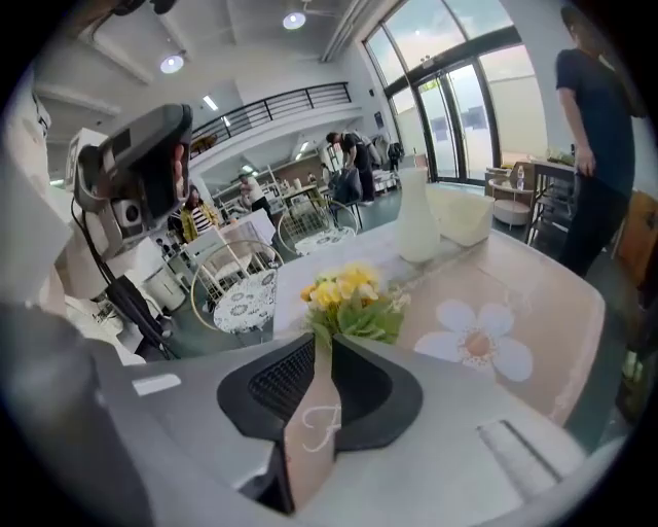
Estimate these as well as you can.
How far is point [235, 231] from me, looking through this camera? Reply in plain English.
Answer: It's roughly 4.4 ft from the lens.
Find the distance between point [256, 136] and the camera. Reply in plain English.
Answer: That's 10.5 ft.
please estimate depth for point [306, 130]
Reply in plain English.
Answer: It's about 12.5 ft away.
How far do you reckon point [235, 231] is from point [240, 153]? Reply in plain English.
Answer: It comes to 12.0 ft.
